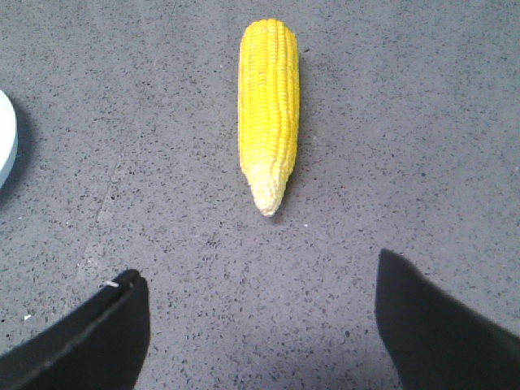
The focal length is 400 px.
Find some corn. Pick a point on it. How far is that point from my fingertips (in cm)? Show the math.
Where the fingertips would meet: pixel (267, 295), depth ~ 11.7 cm
Corn: pixel (268, 69), depth ~ 30.9 cm
Forward = object depth - fingertip depth = 30.9 - 11.7 = 19.2 cm
Right of the fingertips ~ 0.6 cm
Down from the fingertips ~ -12.1 cm
Straight-line distance = sqrt(forward**2 + right**2 + down**2) = sqrt(19.2**2 + 0.6**2 + (-12.1)**2) = 22.7 cm
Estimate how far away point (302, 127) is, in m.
0.34
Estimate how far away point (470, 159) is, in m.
0.32
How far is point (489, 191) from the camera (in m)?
0.30
